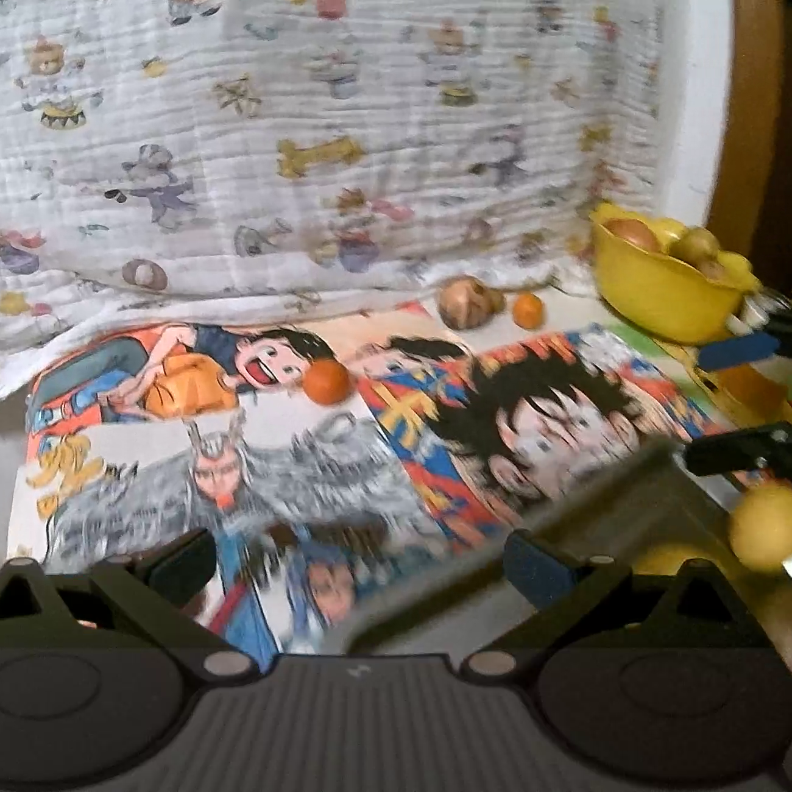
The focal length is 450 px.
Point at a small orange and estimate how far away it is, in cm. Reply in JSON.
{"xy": [327, 381], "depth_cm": 30.9}
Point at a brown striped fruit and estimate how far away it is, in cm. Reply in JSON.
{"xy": [466, 302], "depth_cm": 38.1}
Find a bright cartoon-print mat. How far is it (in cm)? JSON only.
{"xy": [294, 462], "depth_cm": 27.8}
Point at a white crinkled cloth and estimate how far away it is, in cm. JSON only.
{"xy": [233, 152], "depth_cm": 27.9}
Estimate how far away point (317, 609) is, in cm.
19.9
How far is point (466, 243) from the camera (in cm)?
41.6
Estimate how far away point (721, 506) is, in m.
0.24
